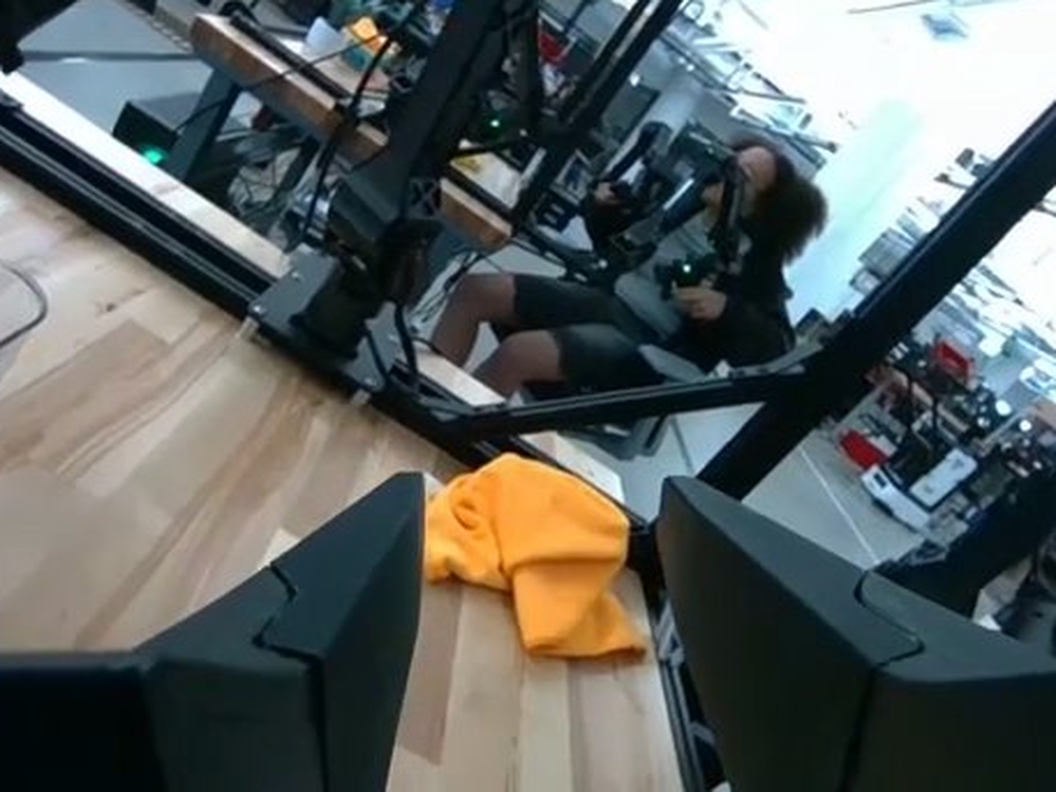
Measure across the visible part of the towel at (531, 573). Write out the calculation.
Real size ~ 14.7 cm
Edge pixels: (523, 459), (538, 654)
Size in pixels = sqrt((538 - 523)**2 + (654 - 459)**2) = 196 px
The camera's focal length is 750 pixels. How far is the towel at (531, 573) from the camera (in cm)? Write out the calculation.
Distance = focal length * real size / size in pixels = 750 * 14.7 / 196 = 56.2 cm
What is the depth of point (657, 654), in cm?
60.9
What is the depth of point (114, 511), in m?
0.393
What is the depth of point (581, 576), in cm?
55.4
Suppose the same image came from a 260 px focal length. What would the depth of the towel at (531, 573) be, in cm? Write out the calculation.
Distance = focal length * real size / size in pixels = 260 * 14.7 / 196 = 19.5 cm
